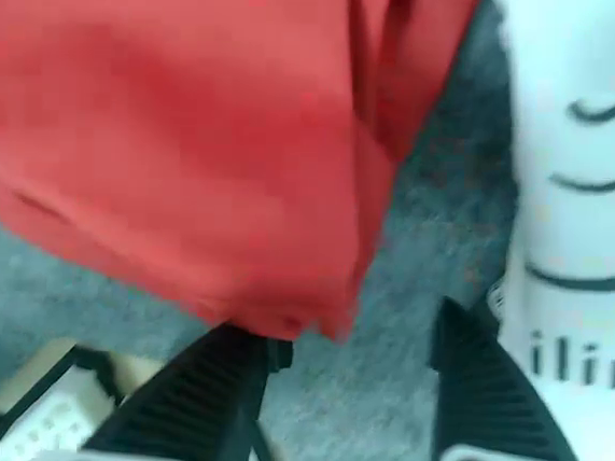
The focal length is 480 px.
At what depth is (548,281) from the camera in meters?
0.110

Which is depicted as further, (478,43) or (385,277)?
(385,277)

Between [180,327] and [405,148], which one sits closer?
[405,148]

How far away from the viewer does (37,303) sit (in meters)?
0.186

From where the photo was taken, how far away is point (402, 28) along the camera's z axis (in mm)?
120

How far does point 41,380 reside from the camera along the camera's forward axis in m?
0.201

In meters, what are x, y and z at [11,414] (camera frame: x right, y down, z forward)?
(-0.123, 0.077, 0.208)

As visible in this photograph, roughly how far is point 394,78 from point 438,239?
2.40 inches

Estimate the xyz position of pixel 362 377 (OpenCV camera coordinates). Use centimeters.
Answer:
(2.2, 5.8, 19.2)

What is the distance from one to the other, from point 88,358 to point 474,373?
15.7cm

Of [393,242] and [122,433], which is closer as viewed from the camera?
[122,433]

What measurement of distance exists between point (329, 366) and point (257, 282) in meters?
0.067

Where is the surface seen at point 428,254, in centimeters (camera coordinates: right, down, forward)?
(4.2, 0.8, 16.5)

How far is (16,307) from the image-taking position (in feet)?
0.615

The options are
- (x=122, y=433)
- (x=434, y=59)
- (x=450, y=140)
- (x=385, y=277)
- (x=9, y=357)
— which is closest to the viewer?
(x=122, y=433)

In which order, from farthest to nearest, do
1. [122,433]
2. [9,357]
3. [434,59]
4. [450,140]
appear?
[9,357]
[450,140]
[434,59]
[122,433]

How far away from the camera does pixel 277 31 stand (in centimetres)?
12.4

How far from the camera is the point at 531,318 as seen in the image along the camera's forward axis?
0.121m

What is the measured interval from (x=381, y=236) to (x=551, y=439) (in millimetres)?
92

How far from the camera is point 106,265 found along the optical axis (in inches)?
6.76

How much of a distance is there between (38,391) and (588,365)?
196 mm

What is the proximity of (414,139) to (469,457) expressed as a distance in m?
0.095

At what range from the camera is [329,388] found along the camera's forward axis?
195 millimetres
